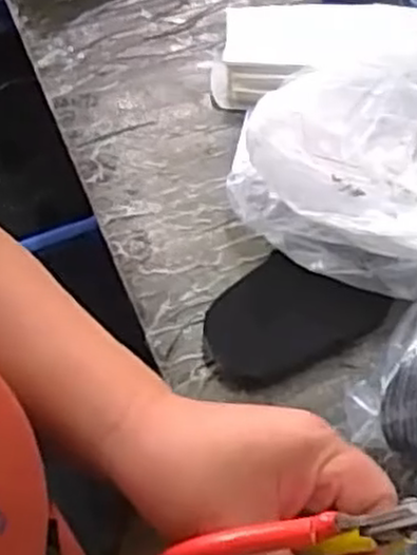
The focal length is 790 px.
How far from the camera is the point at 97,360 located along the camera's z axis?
1.225 feet

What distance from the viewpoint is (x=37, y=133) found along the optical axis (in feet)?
3.149

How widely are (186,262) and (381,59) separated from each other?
0.244m

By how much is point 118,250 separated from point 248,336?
0.436ft

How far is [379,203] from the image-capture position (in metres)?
0.615

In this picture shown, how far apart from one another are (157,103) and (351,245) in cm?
24.4

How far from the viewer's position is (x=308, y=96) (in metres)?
0.647

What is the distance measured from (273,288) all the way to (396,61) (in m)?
0.220

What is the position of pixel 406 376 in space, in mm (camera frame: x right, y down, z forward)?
(134, 65, 534)

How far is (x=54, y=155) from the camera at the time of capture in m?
0.944

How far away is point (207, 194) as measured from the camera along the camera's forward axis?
70.0cm

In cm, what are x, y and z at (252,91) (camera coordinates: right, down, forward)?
(4.2, -17.8, 73.4)

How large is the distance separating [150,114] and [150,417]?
44.4 cm

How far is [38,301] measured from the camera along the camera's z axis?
1.302ft

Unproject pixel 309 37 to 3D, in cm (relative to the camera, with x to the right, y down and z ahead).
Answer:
(9.7, -23.0, 72.5)

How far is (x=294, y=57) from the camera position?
713 millimetres

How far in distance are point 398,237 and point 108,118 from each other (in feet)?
0.997

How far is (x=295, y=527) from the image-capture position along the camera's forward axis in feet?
1.008
